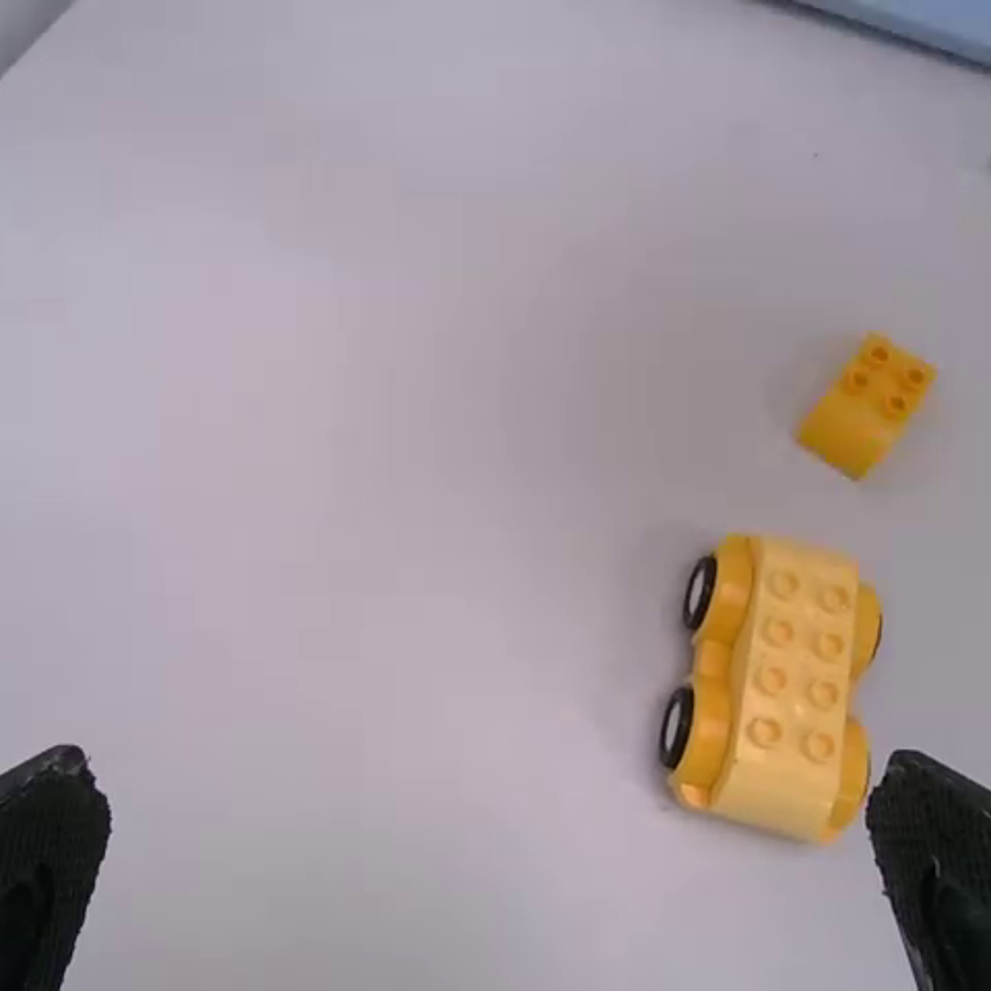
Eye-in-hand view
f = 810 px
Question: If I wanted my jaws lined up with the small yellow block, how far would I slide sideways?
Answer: 14.9 cm to the right to line up with the small yellow block.

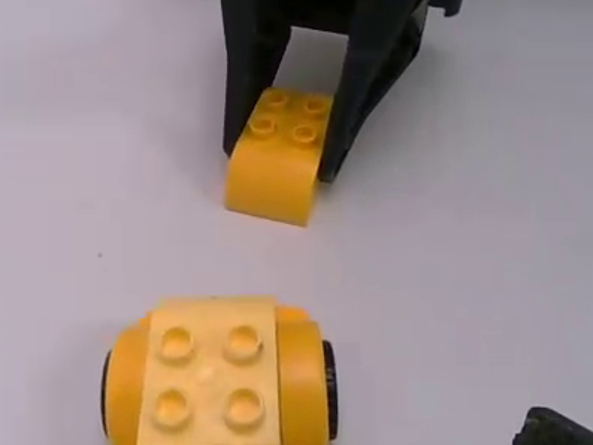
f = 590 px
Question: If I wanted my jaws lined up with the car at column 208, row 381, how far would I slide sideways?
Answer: 0.5 cm to the left to line up with the car at column 208, row 381.

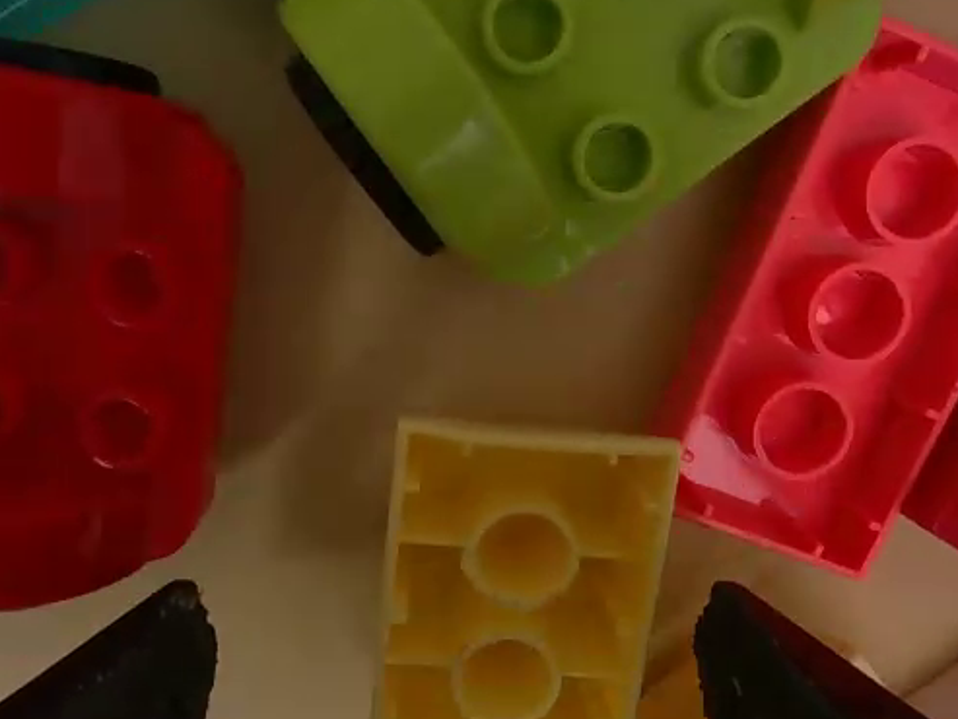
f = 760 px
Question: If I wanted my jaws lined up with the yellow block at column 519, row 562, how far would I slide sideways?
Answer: 0.8 cm to the right to line up with the yellow block at column 519, row 562.

